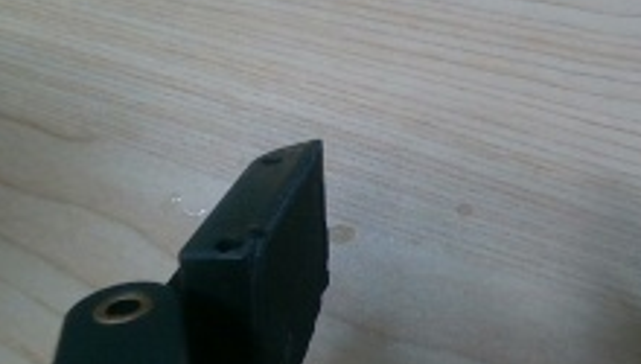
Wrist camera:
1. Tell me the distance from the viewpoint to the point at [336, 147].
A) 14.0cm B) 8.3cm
A
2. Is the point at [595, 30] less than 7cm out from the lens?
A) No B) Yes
A
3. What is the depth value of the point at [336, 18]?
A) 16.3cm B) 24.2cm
A
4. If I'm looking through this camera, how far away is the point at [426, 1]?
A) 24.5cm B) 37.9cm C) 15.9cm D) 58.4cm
C
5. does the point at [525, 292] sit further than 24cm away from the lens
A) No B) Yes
A
